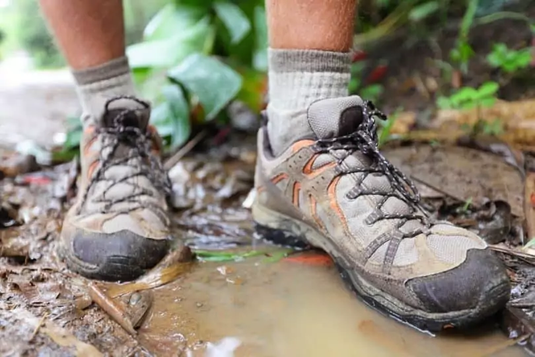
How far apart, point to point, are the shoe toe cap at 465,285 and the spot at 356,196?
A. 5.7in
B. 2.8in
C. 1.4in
A. 5.7in
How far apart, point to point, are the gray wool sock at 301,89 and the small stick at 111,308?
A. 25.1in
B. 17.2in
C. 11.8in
C. 11.8in
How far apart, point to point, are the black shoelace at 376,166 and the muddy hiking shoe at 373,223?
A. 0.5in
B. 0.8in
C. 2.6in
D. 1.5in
C. 2.6in
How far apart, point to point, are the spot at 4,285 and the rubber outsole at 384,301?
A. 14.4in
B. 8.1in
A. 14.4in
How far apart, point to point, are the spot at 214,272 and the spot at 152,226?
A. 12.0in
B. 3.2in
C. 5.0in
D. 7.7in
B. 3.2in
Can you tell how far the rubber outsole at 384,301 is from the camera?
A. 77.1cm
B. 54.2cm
A. 77.1cm
